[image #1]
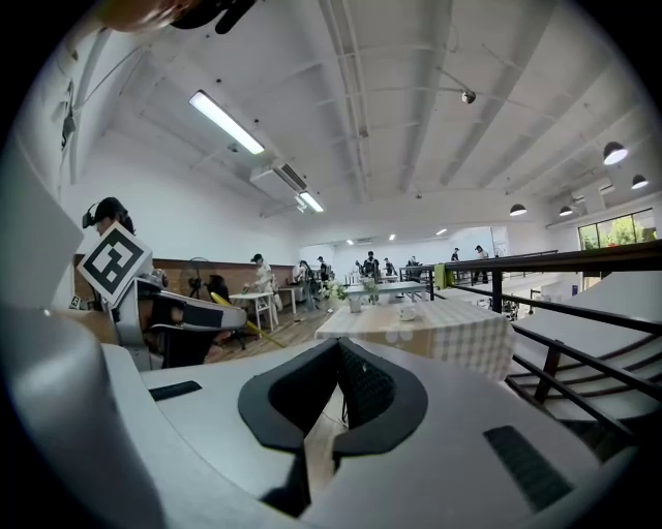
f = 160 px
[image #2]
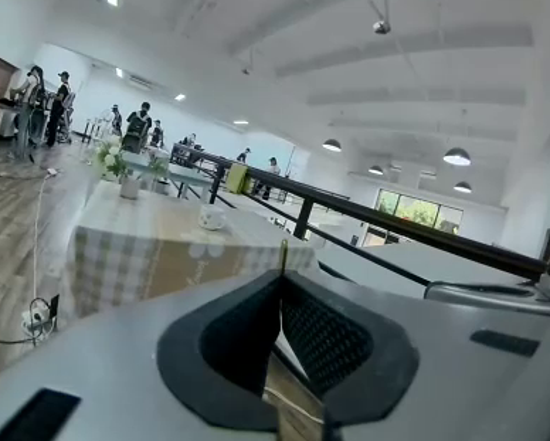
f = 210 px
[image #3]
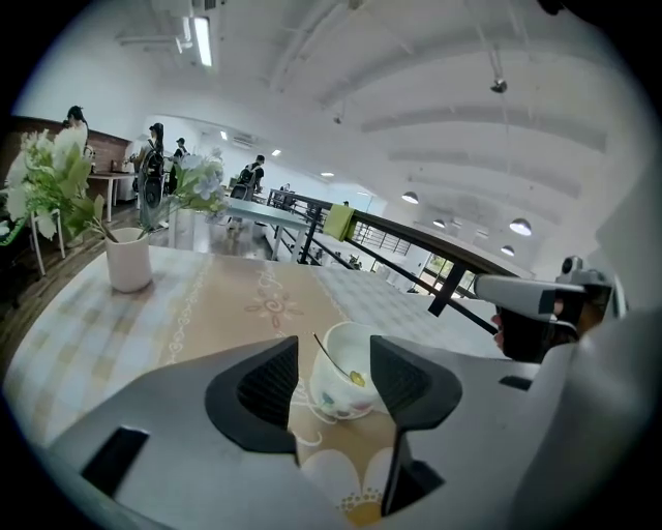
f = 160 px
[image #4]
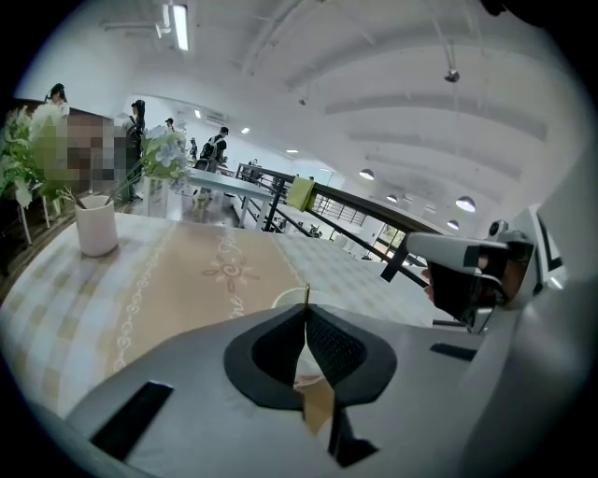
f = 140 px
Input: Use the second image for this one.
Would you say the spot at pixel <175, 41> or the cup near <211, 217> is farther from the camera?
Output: The spot at pixel <175, 41>.
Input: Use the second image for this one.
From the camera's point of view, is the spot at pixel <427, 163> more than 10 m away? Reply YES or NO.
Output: NO.
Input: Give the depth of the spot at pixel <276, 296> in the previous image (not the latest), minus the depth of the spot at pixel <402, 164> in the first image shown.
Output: -2.84 m.
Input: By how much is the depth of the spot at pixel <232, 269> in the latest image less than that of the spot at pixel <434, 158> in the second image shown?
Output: 4.50 m.
